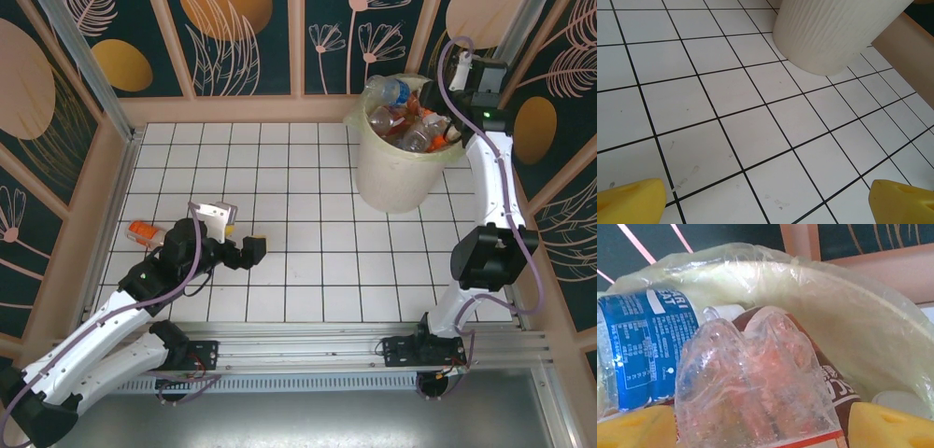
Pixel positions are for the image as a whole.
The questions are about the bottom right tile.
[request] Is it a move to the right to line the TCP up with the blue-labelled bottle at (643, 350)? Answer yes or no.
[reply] no
